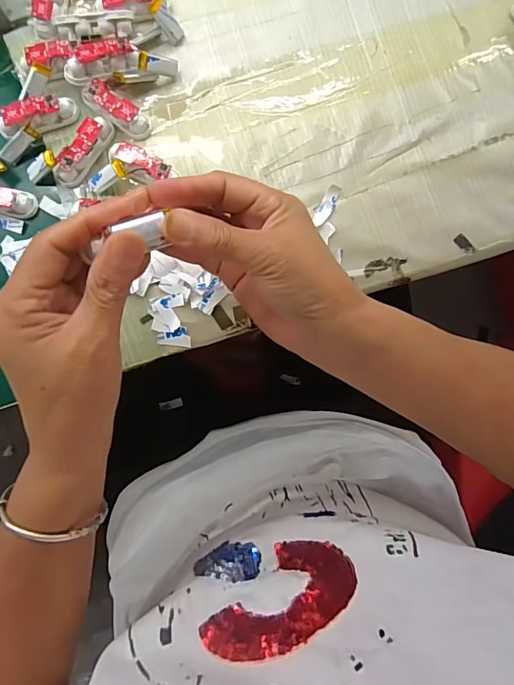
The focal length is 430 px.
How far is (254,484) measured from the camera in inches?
15.47

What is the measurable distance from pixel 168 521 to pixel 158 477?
2.01 inches

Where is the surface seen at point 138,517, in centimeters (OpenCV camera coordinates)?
(-11.7, 16.6, 44.0)

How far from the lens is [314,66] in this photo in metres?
0.34

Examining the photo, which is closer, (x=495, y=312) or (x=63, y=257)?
(x=63, y=257)

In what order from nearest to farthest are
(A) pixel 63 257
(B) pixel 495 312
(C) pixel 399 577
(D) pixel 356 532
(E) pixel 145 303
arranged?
(A) pixel 63 257
(C) pixel 399 577
(D) pixel 356 532
(E) pixel 145 303
(B) pixel 495 312

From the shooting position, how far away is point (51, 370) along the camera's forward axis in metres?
0.20

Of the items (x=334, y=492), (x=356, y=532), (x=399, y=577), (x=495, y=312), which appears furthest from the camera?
(x=495, y=312)

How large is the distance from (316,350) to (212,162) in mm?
183

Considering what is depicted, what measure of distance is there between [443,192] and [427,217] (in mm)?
26

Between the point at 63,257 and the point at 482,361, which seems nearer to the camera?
the point at 63,257

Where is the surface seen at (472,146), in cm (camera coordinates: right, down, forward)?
(18.3, -16.9, 35.3)

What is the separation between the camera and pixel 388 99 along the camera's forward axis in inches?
13.62

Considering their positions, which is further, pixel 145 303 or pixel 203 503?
pixel 203 503

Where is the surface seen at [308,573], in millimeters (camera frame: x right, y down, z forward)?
(29, 133, 275)

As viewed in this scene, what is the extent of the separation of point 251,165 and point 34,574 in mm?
312

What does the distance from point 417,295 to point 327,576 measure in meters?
1.00

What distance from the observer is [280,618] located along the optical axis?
0.858ft

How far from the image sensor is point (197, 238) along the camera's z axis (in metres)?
0.22

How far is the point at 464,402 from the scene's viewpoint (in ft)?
0.91

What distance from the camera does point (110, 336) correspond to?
20.8cm

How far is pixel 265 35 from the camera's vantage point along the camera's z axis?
0.34 m

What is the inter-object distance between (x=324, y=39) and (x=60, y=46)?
0.717 ft
